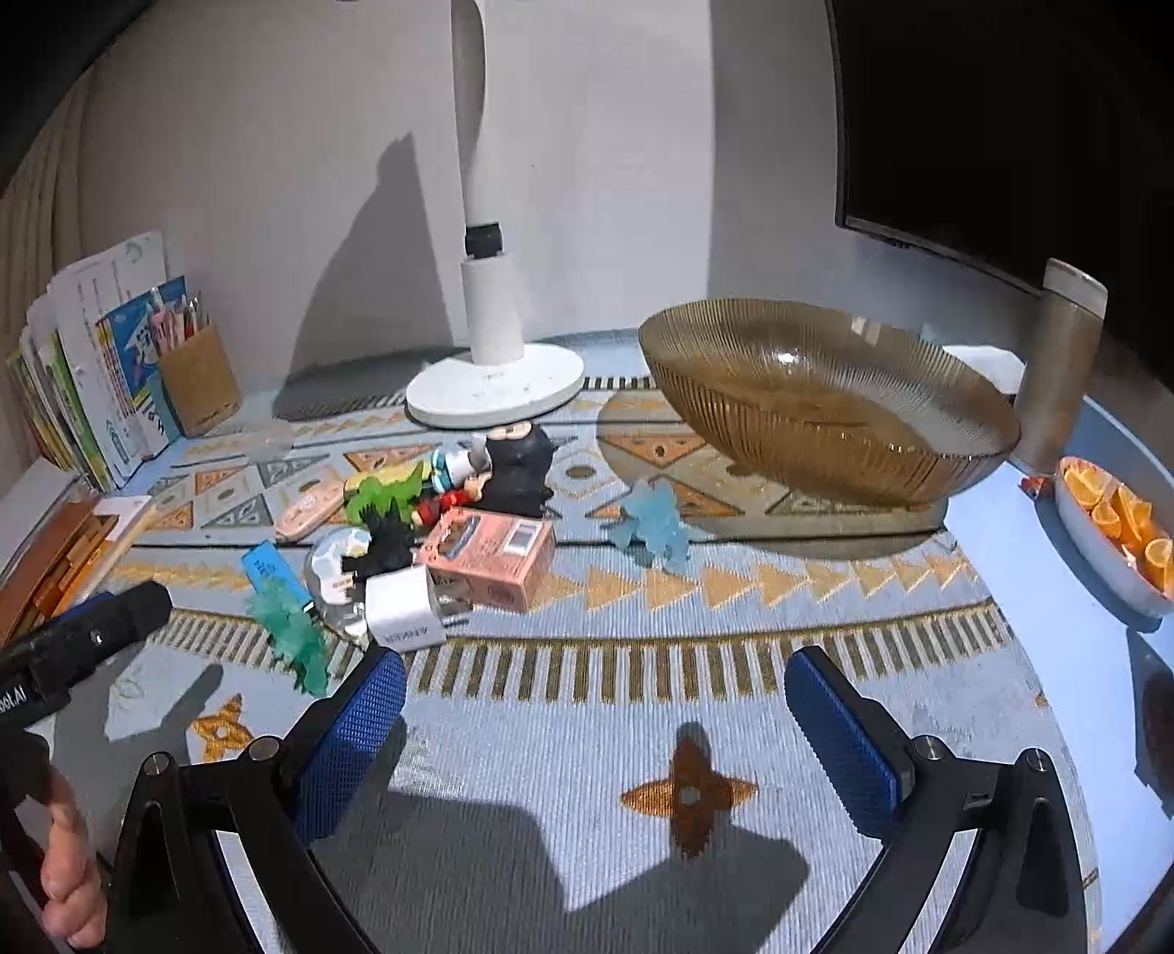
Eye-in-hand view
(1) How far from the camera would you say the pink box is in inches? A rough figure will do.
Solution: roughly 8 inches
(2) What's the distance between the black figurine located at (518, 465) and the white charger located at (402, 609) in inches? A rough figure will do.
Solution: roughly 4 inches
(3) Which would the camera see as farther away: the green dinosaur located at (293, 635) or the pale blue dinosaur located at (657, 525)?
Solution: the pale blue dinosaur
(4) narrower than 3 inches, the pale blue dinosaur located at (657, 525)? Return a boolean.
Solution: true
